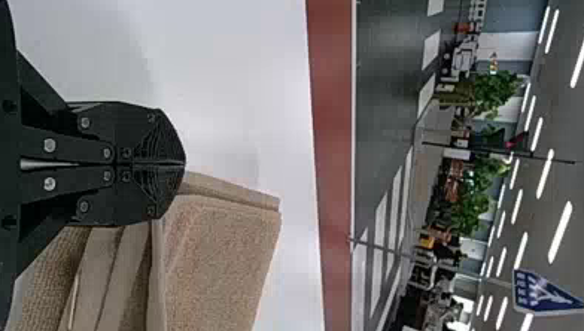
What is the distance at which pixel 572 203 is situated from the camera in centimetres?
536.7

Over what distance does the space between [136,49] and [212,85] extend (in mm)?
77

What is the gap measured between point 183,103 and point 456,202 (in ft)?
38.031

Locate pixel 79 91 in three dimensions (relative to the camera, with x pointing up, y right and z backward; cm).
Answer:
(4.6, -13.1, -19.7)

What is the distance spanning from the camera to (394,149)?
4970 millimetres

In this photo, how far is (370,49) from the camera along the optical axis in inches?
128.44

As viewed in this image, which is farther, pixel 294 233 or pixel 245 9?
pixel 294 233

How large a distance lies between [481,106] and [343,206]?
6391 mm

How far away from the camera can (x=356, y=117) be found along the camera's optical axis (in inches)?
126.92

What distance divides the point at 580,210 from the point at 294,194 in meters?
6.483

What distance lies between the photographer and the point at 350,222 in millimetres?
3621

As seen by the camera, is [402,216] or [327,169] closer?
[327,169]

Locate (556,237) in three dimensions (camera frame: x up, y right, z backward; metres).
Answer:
(-1.297, 4.742, -5.750)

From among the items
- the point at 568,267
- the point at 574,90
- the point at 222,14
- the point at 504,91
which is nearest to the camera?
the point at 222,14

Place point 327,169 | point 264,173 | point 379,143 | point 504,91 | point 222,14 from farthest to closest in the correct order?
1. point 504,91
2. point 379,143
3. point 327,169
4. point 264,173
5. point 222,14

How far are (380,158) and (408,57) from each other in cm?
171.4

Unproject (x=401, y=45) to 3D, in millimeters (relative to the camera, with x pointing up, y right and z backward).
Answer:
(1615, 1473, -4321)

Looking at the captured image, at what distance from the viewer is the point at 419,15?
5.062 metres

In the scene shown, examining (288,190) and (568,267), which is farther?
(568,267)

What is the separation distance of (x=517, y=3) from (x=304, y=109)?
47.437ft

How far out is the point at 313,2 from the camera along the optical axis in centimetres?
216.8

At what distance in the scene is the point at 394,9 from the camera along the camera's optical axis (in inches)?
148.89

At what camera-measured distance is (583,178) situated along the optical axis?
16.907 ft
